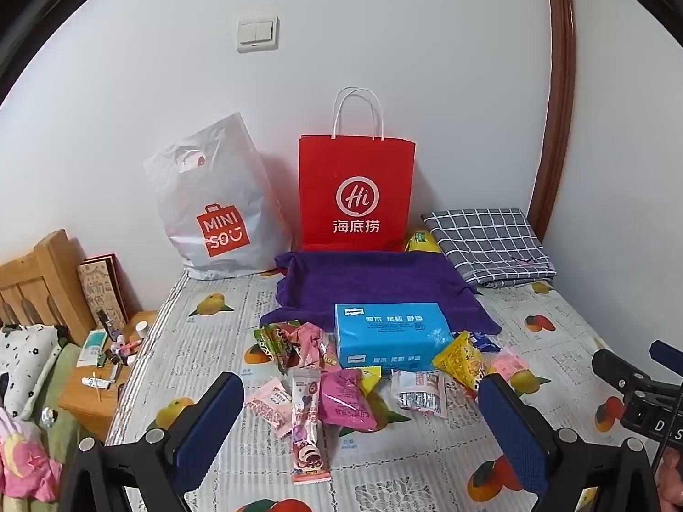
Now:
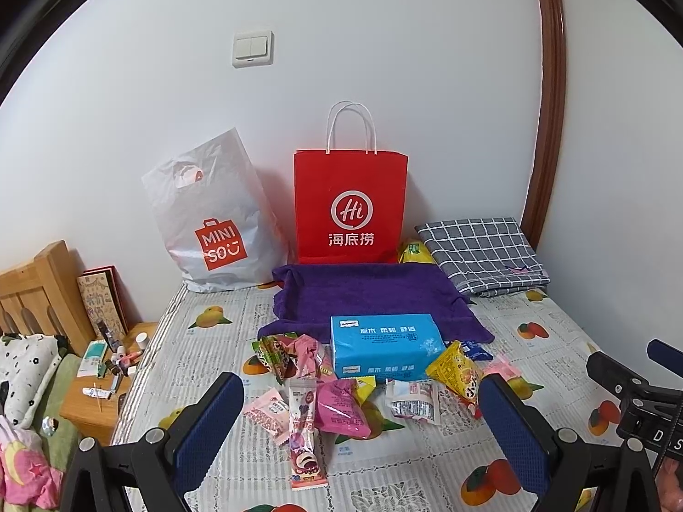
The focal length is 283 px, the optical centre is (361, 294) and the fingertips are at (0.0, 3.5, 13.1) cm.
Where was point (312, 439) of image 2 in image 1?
[315, 432]
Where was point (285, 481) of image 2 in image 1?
[287, 475]
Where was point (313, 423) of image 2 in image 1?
[316, 414]
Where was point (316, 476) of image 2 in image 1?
[319, 470]
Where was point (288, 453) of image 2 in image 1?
[290, 446]
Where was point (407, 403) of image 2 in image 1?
[413, 395]
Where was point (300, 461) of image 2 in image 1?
[302, 454]
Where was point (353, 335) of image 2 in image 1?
[359, 324]
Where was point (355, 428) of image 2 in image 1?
[360, 420]
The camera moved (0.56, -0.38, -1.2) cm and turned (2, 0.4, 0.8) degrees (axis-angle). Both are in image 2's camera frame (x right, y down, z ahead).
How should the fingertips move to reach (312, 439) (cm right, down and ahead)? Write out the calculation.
In image 1: (315, 432)
Lens distortion: too large to triangulate
Estimated depth ≈ 26.0 cm
Right of the camera ≈ -5.1 cm
Down from the camera ≈ 14.9 cm
From the fingertips = (right, down, depth) − fingertips = (-5.1, 14.9, 26.0) − (0.0, 3.5, 13.1) = (-5.1, 11.4, 12.9) cm
Between the fingers? no
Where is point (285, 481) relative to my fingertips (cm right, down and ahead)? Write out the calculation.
In image 1: (287, 475)
Lens distortion: too large to triangulate
Estimated depth ≈ 25.2 cm
Right of the camera ≈ -8.4 cm
Down from the camera ≈ 20.5 cm
From the fingertips = (right, down, depth) − fingertips = (-8.4, 20.5, 25.2) − (0.0, 3.5, 13.1) = (-8.4, 17.0, 12.1) cm
Between the fingers? no
